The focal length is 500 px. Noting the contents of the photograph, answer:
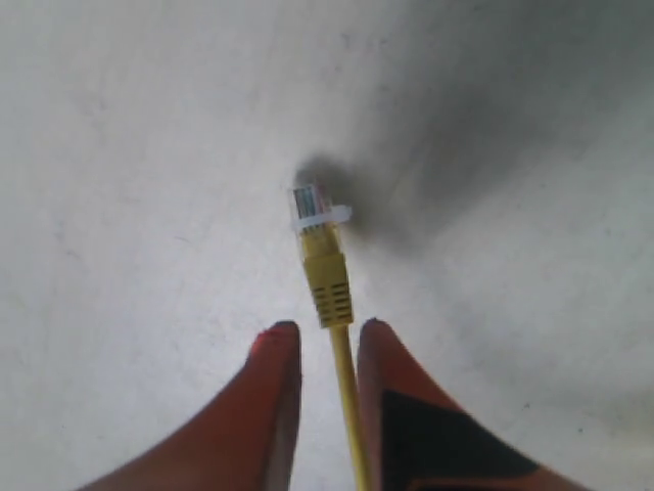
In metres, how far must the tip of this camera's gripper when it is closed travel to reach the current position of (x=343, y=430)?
0.070

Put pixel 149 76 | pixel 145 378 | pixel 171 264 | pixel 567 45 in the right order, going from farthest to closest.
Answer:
1. pixel 145 378
2. pixel 171 264
3. pixel 149 76
4. pixel 567 45

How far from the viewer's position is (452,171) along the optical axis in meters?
0.134

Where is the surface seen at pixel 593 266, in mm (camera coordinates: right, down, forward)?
(73, 12, 138)

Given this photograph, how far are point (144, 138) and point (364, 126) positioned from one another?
0.210 ft

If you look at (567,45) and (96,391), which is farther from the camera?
(96,391)

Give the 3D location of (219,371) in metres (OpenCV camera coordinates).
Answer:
(-0.037, 0.052, 0.177)

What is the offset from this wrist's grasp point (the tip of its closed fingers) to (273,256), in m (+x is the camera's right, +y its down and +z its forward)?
(-0.018, -0.022, 0.035)

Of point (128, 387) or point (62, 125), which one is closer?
point (62, 125)

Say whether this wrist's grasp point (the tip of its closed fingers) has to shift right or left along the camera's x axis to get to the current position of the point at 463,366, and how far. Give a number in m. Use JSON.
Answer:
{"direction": "right", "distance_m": 0.041}

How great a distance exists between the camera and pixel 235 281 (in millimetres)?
160

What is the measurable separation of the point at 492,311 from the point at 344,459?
8.0 centimetres

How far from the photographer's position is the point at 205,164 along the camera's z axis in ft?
0.480

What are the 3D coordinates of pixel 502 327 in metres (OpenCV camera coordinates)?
(0.052, 0.031, 0.150)

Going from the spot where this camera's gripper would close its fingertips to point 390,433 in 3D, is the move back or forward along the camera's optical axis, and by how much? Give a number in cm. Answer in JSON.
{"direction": "back", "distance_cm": 4.3}

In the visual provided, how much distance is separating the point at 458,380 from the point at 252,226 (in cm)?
8.1

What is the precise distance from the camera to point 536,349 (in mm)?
151

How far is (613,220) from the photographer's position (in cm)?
13.2

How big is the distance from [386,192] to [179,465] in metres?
0.093

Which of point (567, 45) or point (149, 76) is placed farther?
point (149, 76)

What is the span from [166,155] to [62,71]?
36 mm

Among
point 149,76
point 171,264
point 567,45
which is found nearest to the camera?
point 567,45

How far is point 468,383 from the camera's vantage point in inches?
6.30

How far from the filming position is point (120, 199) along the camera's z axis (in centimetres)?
15.6

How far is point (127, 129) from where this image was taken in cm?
14.6

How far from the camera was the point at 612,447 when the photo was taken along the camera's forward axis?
0.160 m

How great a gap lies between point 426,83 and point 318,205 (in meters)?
0.042
